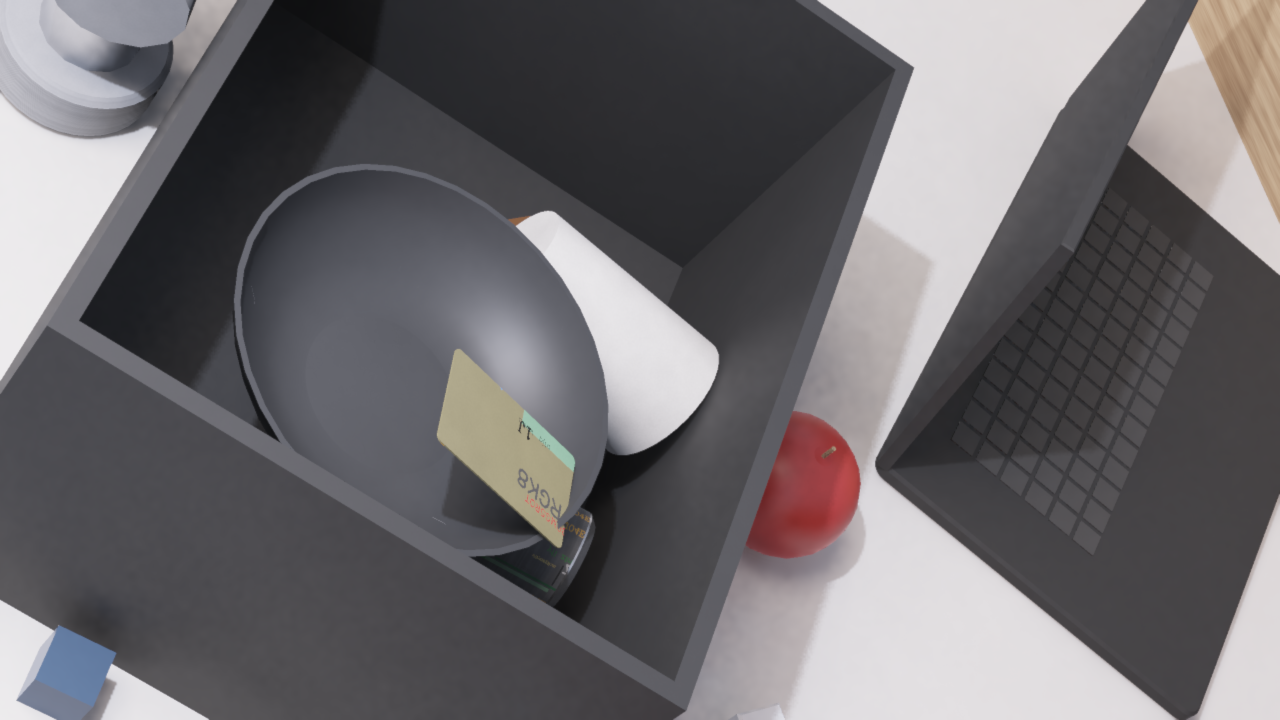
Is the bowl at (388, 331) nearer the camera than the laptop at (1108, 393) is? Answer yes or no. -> Yes
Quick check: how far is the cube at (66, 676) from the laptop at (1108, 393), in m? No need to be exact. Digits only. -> 0.7
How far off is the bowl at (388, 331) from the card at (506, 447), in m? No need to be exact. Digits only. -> 0.1
